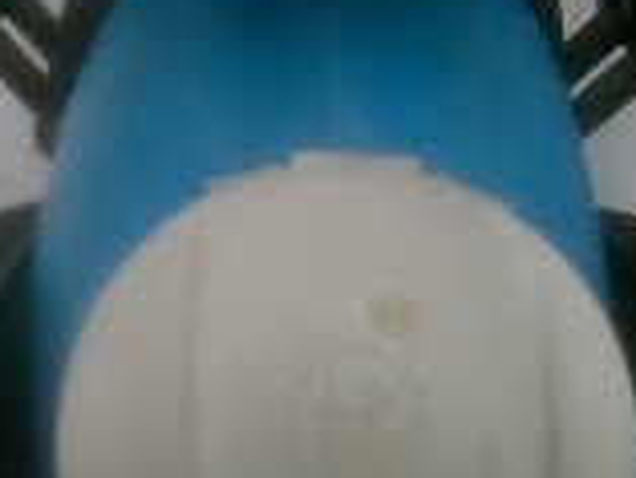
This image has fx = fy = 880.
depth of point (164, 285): 63 millimeters
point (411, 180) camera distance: 67 millimeters
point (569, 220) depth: 77 millimeters
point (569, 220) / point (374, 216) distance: 22 millimeters
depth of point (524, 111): 77 millimeters
